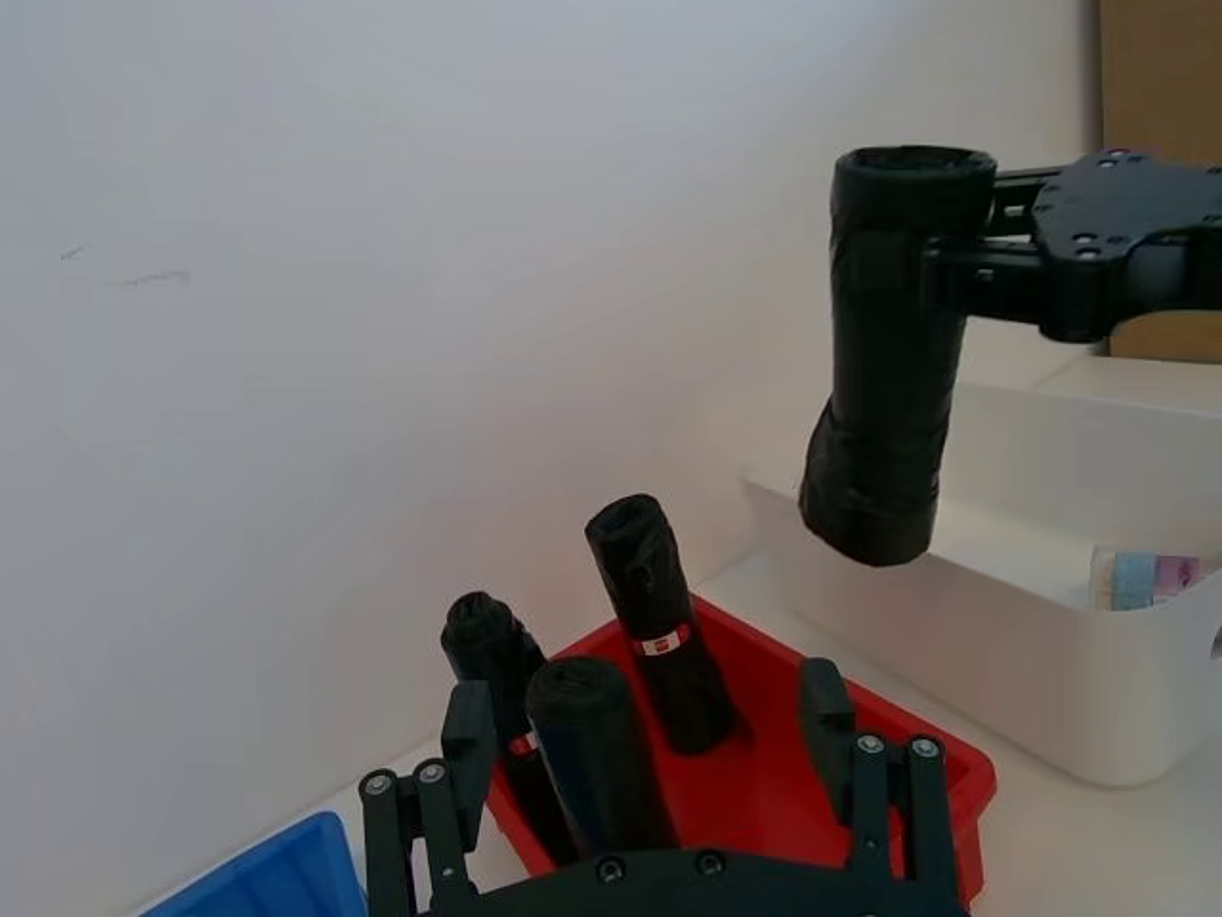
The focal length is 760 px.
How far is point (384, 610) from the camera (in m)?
0.510
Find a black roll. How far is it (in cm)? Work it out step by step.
Location: (596, 751)
Opposite edges: (549, 772), (646, 743)
Span in pixels = √((646 - 549)² + (772 - 743)²) = 101 px
Real span ≈ 3.8 cm
Depth = focal length × real span / span in pixels = 760 × 3.8 / 101 = 28.6 cm
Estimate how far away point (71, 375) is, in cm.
40.2
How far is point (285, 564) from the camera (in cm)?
47.2
